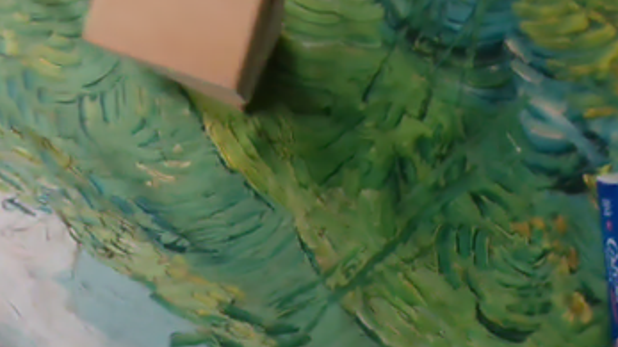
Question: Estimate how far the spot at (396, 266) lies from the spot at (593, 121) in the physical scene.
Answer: Approximately 16.1 centimeters

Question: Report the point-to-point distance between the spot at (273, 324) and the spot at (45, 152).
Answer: Approximately 19.2 centimeters

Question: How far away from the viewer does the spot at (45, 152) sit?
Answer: Approximately 53.3 centimeters

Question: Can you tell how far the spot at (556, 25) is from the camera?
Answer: Approximately 54.6 centimeters

